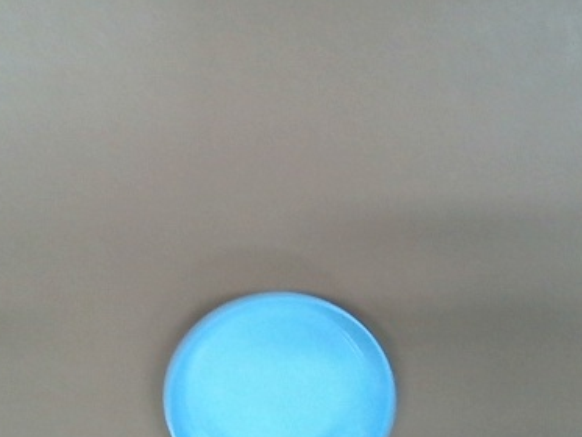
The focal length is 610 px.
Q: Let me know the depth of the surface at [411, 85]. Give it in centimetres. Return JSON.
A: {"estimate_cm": 50.4}
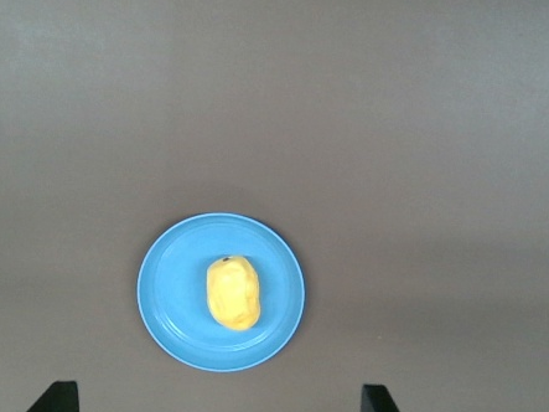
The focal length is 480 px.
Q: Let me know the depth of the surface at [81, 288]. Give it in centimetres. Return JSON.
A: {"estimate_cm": 58.5}
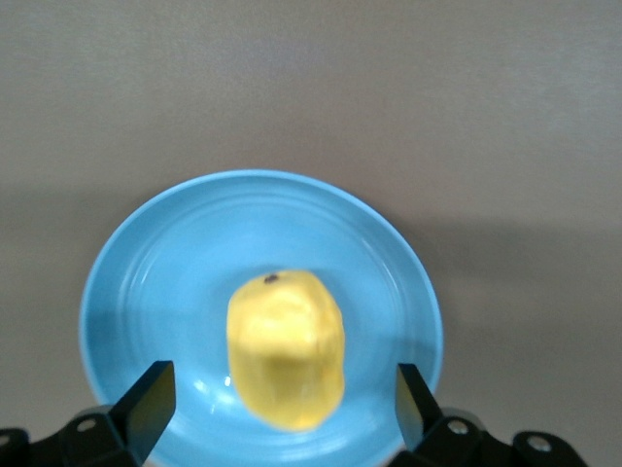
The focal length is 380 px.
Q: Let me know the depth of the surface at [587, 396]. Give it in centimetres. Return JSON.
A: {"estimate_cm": 23.5}
